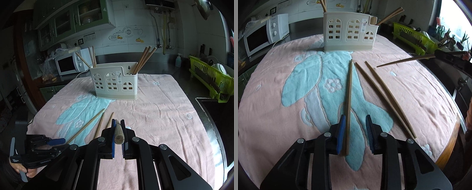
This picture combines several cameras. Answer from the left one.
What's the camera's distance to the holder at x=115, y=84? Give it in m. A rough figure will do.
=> 0.35m
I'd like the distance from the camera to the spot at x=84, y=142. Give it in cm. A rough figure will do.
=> 23cm
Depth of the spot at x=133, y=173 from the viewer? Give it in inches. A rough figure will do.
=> 6in
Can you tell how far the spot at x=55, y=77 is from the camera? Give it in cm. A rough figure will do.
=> 95cm
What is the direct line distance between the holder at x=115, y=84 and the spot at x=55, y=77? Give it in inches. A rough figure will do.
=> 40in
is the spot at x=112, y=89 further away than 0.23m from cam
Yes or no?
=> yes
